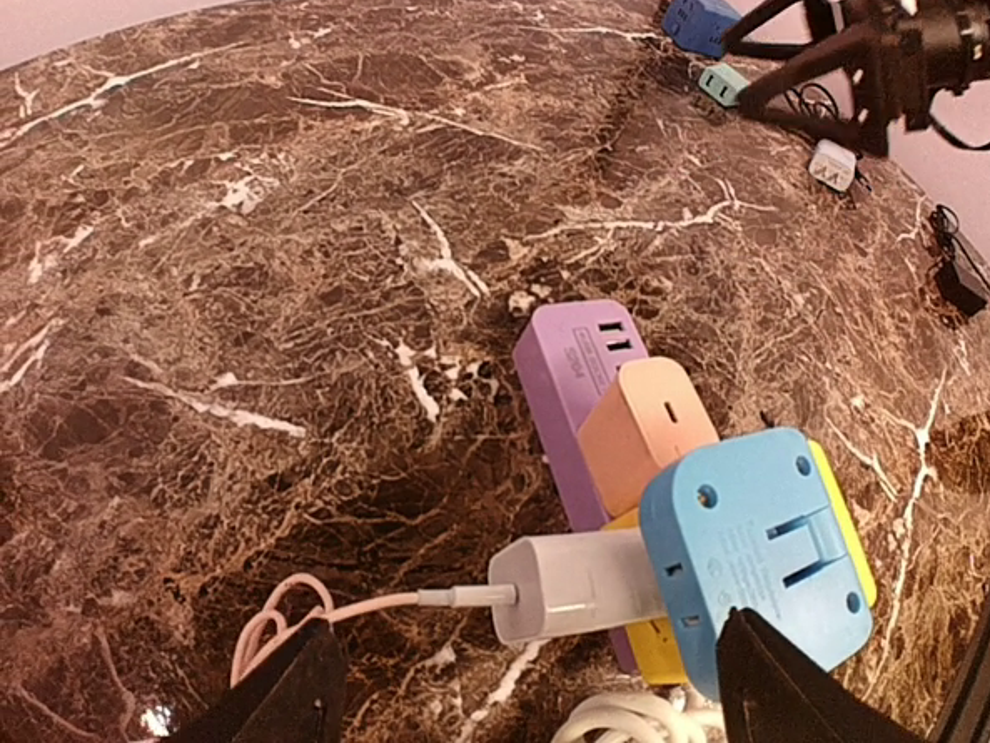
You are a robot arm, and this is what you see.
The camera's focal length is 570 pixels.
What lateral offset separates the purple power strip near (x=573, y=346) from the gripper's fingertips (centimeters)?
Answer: Right by 1.9 centimeters.
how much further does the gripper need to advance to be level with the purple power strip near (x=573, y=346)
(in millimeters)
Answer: 156 millimeters.
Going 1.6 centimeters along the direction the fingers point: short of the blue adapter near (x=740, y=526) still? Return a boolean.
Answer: True
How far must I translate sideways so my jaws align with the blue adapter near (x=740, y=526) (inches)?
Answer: Right by 1.9 inches.
